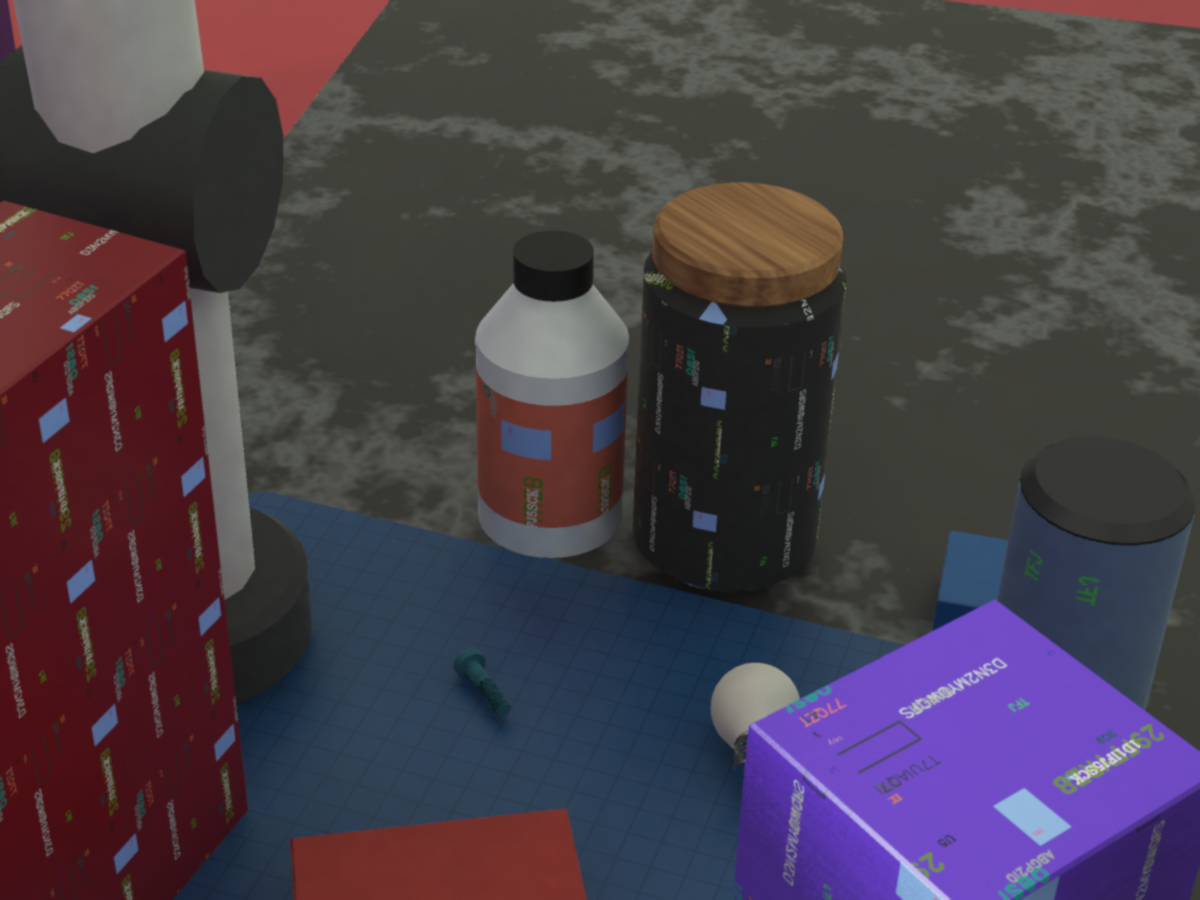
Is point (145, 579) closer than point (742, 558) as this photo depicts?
Yes

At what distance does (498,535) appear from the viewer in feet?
2.580

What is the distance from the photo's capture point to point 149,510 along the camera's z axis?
56.0cm

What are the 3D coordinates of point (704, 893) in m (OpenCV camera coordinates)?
(0.034, 0.144, 0.644)

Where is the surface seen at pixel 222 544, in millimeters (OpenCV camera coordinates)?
(-131, 33, 690)

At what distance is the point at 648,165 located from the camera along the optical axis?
1.054 meters

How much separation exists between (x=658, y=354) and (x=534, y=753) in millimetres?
149

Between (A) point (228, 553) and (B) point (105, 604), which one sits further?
(A) point (228, 553)

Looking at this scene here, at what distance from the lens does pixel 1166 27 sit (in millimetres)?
1218

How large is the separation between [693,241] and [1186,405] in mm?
297

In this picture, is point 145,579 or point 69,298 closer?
point 69,298

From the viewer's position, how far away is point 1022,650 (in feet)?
1.435

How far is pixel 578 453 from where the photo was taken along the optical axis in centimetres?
75.5

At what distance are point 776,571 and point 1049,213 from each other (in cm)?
35.2

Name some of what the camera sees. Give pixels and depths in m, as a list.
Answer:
- bottle (551, 404): 0.740 m

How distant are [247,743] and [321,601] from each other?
0.079 metres

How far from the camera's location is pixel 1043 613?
61.3 cm

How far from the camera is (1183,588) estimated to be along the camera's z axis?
0.777m
